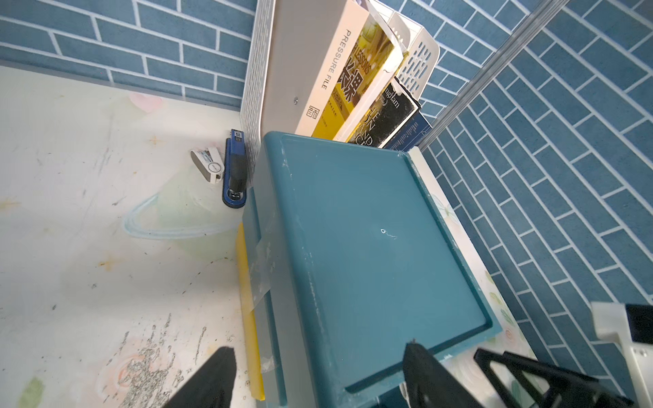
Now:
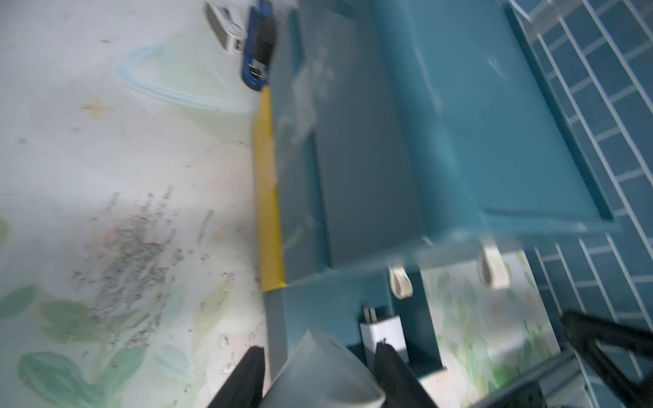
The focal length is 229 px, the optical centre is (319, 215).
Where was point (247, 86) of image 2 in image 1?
[228, 207]
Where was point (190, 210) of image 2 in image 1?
[187, 332]
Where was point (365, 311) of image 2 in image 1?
hidden
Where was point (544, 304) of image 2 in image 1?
[532, 336]
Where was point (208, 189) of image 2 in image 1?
[201, 308]
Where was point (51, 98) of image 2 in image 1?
[75, 264]
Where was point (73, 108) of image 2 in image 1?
[92, 267]
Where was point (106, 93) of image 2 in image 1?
[116, 247]
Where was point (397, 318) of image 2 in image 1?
hidden
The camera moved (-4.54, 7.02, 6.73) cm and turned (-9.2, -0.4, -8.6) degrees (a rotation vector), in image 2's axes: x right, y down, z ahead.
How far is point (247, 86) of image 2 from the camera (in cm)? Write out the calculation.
Same point in image 1: (228, 207)
Lens distortion: small, but non-square pixels can throw off triangulation
Estimated depth ≈ 32.3 cm
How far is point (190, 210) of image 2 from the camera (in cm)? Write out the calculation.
Same point in image 1: (187, 332)
Lens distortion: small, but non-square pixels can throw off triangulation
Estimated depth ≈ 24.4 cm
